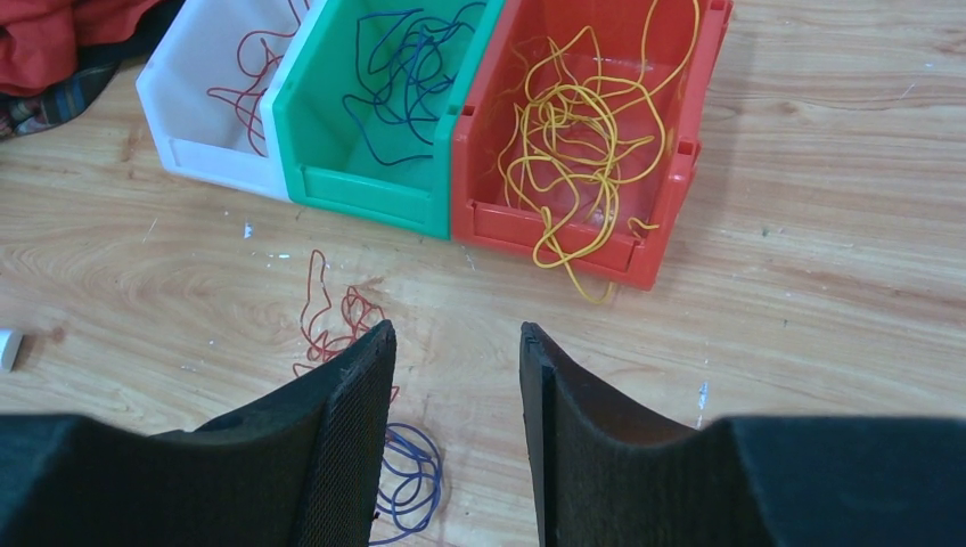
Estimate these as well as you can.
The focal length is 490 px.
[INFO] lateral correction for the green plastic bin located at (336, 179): left
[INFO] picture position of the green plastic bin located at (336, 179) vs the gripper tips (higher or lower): higher
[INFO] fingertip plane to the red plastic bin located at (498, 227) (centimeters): 12.0
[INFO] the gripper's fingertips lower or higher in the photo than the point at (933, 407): higher
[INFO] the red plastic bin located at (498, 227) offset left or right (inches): right by 0.7
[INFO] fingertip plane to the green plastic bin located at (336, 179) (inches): 6.5
